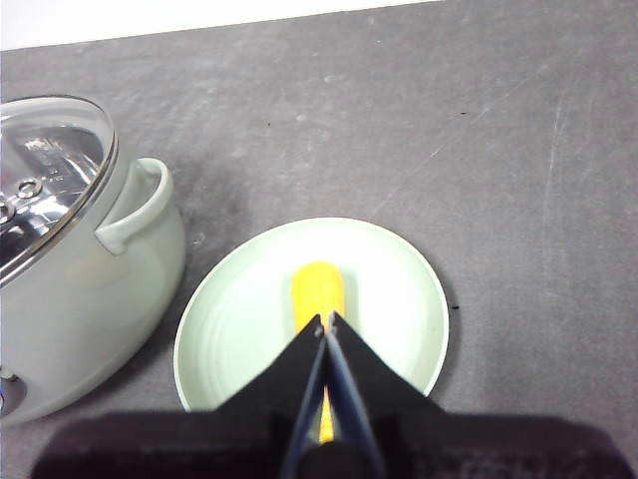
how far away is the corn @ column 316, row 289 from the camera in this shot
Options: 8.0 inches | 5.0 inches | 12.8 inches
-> 12.8 inches
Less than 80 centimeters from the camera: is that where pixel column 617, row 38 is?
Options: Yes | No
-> Yes
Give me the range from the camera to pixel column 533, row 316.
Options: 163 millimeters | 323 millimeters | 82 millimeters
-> 323 millimeters
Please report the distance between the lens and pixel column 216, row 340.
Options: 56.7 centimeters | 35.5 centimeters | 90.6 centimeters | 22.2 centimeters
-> 35.5 centimeters
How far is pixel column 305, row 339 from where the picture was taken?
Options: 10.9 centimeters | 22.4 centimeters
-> 10.9 centimeters
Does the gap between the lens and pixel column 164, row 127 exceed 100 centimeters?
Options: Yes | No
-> No
